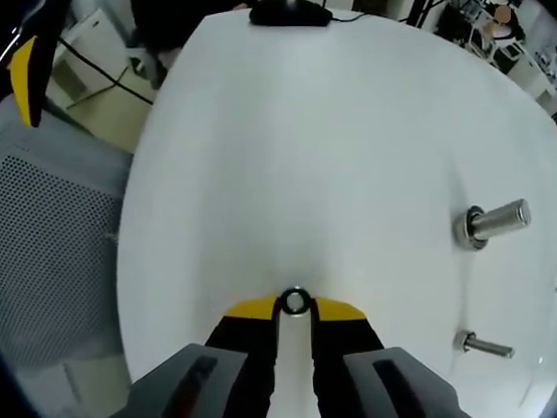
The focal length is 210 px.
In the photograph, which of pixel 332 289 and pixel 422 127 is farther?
pixel 422 127

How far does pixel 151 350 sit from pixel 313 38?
337 mm

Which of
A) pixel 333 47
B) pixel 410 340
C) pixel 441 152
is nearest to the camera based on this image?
pixel 410 340

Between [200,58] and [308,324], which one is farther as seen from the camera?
[200,58]

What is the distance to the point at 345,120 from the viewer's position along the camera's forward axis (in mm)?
151

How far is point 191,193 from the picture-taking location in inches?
5.55

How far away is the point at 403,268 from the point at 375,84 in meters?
0.163

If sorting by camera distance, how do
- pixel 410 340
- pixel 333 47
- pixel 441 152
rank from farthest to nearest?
pixel 333 47 > pixel 441 152 > pixel 410 340

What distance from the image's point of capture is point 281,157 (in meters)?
0.144

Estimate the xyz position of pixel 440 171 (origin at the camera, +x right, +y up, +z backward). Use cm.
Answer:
(13.2, 3.1, -13.7)

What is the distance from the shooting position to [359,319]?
0.080 meters

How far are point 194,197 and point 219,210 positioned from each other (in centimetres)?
2.2

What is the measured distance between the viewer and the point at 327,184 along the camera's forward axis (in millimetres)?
137

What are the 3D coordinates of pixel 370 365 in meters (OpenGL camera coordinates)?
(0.029, -0.051, -0.051)

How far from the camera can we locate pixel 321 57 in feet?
0.571

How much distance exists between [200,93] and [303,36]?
139 mm

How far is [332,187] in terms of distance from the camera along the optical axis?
13.7cm

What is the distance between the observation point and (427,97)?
0.159 metres

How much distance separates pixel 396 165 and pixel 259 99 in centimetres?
12.1

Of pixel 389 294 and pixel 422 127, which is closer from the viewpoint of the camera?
pixel 389 294

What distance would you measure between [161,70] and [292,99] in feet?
2.494

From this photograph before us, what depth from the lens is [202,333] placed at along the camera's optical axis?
11.6cm

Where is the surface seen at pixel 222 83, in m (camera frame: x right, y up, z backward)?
(-0.053, 0.115, -0.169)
